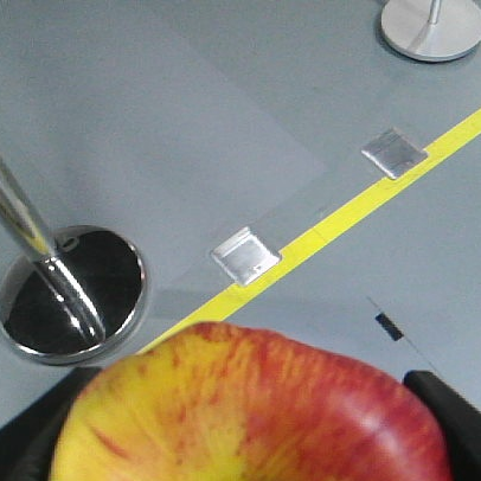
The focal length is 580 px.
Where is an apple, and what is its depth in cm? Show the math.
Position in the image: (229, 447)
Edge pixels: (56, 446), (444, 446)
Span in the image = 444 - 56 = 388 px
Physical span ≈ 6.0 cm
Distance from the camera = focal length × physical span / span in the image = 580 × 6.0 / 388 = 9.0 cm
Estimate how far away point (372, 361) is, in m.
1.144
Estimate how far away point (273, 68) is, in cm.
156.6
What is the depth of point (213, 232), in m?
1.310
